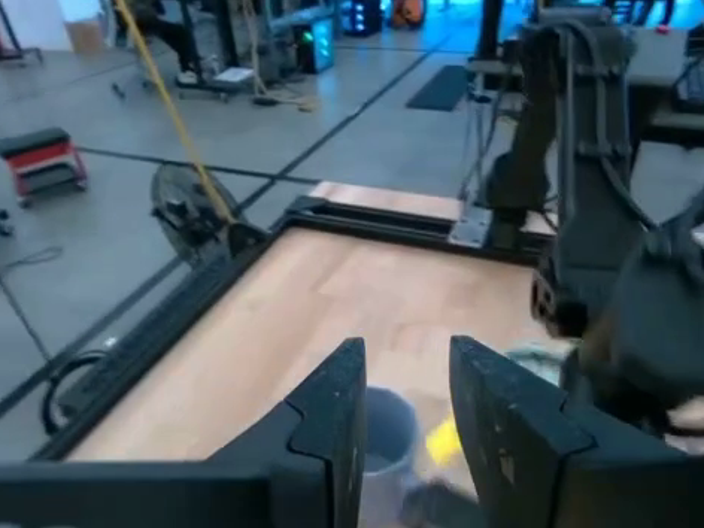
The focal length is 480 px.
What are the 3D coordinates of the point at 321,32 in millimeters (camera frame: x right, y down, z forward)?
(-334, -2538, 5285)

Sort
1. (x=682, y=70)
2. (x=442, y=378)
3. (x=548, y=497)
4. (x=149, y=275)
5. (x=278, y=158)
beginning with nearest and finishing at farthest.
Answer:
(x=548, y=497)
(x=442, y=378)
(x=682, y=70)
(x=149, y=275)
(x=278, y=158)

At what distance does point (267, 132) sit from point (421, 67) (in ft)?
7.125

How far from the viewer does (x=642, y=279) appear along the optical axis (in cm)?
21.2

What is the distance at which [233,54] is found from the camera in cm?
491.8

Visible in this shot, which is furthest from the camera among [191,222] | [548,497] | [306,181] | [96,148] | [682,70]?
[96,148]

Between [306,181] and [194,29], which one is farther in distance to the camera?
[194,29]

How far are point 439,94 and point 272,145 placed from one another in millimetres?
1748

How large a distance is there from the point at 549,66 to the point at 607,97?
8.2 cm

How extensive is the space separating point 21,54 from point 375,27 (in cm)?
417.5

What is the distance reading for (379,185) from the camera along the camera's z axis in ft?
10.071

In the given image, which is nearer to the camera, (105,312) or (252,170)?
(105,312)

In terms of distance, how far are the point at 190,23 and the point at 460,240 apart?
476.0 centimetres

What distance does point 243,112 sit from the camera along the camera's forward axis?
4.403m

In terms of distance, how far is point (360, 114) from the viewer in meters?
4.211

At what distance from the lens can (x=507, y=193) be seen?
67.7 centimetres

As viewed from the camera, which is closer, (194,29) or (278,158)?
(278,158)

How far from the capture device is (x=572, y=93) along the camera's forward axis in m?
0.347

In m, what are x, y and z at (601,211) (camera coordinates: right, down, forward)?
(0.165, -0.035, 0.315)

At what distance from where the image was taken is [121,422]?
53.0 cm

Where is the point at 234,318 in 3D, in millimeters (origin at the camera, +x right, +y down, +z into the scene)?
(-161, 75, 668)

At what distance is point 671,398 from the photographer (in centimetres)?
20.3

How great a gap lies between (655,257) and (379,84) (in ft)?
16.680
